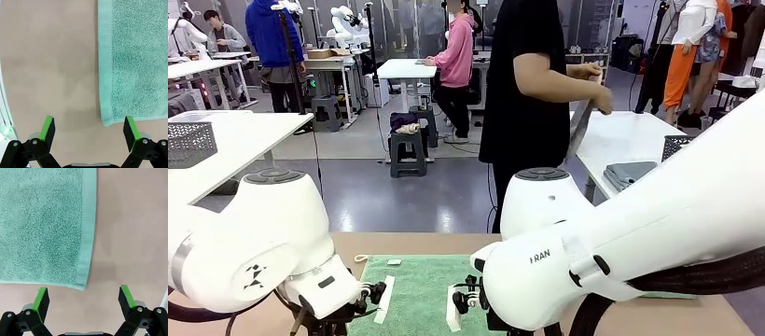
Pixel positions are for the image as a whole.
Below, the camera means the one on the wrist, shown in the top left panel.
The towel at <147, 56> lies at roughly 6 in from the camera.
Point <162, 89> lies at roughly 6 in from the camera.
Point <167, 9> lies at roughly 5 in from the camera.
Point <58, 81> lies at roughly 7 in from the camera.
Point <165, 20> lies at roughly 5 in from the camera.
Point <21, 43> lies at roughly 6 in from the camera.
